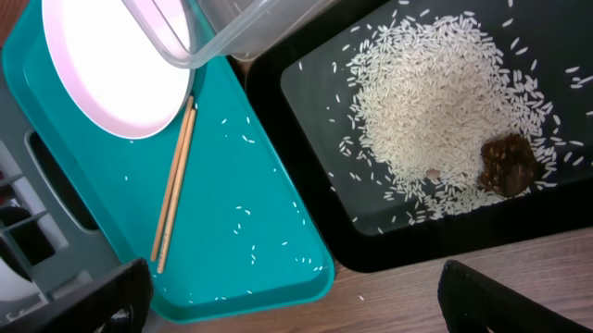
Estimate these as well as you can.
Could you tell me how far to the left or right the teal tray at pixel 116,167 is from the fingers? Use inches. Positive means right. -8.7
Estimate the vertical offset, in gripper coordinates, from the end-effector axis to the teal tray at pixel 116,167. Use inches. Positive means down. 3.4
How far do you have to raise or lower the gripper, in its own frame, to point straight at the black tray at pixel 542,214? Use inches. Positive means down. 1.8
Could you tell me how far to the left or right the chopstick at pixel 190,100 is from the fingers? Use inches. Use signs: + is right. -4.0
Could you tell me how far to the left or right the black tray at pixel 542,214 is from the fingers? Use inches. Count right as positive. 6.8
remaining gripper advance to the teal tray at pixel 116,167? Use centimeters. 26.2
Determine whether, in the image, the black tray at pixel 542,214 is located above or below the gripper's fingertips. above
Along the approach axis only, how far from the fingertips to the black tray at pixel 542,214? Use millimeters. 104
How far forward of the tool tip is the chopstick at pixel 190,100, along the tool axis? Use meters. 0.217
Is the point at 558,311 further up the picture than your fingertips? no
